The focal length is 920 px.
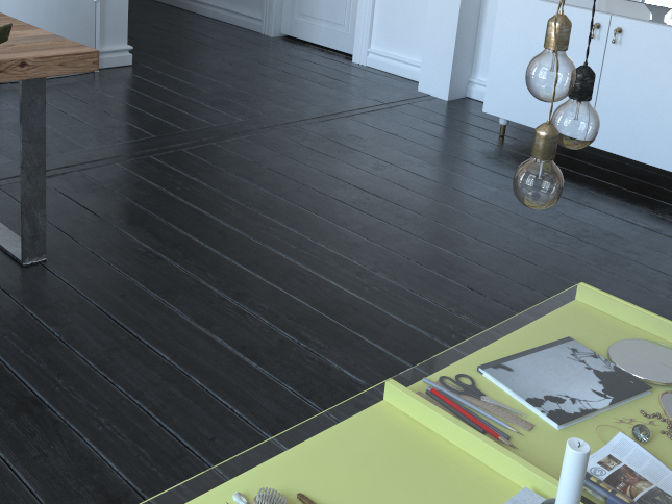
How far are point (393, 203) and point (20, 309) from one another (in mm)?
1575

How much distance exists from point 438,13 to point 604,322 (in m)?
4.70

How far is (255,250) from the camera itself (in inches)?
125

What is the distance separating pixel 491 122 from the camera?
4.90 metres

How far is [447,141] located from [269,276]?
181cm

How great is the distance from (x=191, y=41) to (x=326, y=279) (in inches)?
138

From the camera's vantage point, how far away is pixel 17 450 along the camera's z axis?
6.97 feet

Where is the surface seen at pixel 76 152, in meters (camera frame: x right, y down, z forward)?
(-1.11, -0.42, 3.88)

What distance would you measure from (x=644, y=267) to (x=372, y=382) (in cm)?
136

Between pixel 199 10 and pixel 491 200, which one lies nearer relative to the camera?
pixel 491 200

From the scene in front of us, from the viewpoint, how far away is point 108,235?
3.17m

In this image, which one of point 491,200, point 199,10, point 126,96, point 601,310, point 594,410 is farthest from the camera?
point 594,410

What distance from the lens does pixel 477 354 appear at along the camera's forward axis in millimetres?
8984

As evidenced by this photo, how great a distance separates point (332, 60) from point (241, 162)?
2.14 metres

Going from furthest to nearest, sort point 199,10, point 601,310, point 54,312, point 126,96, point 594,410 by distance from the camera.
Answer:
point 594,410, point 601,310, point 199,10, point 126,96, point 54,312

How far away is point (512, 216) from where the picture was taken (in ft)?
12.1

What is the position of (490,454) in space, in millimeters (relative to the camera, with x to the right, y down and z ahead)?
(1541, 2002, 9652)

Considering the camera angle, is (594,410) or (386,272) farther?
(594,410)

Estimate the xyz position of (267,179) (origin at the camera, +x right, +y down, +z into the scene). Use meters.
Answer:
(-0.29, -0.30, 3.81)

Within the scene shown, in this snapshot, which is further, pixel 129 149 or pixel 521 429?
pixel 521 429

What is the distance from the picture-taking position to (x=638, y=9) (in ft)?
20.6

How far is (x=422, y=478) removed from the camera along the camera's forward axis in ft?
31.7

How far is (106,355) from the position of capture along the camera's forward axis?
98.9 inches
